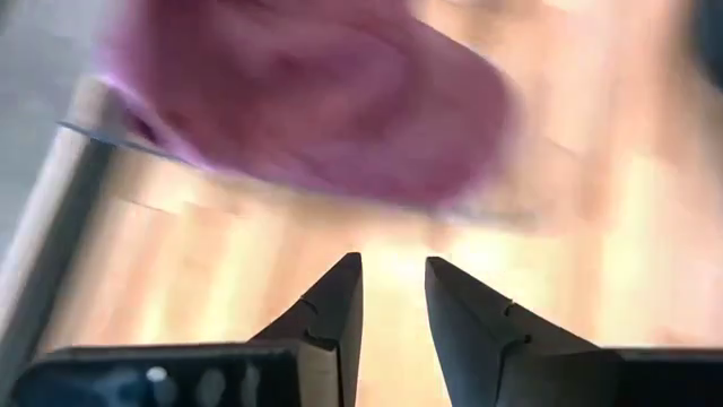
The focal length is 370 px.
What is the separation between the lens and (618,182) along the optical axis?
0.27 meters

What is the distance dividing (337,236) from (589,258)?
0.602 ft

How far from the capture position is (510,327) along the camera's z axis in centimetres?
6.5

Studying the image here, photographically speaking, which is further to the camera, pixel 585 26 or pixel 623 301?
pixel 585 26

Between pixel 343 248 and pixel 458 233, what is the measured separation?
0.270 feet

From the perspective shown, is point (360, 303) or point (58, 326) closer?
point (360, 303)

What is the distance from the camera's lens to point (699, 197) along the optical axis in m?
0.28

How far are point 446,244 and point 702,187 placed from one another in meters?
0.20

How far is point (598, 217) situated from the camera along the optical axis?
0.27 metres

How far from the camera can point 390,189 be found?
23.2cm

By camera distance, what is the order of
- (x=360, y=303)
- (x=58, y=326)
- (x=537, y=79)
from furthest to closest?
(x=537, y=79), (x=58, y=326), (x=360, y=303)

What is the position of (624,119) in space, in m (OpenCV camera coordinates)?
(0.203, -0.069, 0.283)

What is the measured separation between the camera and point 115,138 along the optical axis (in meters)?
0.26

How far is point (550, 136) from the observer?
27.8 cm

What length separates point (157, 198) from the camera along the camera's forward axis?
258mm

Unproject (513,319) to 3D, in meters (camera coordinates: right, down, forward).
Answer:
(0.028, 0.021, 0.068)

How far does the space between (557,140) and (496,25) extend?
0.344 ft
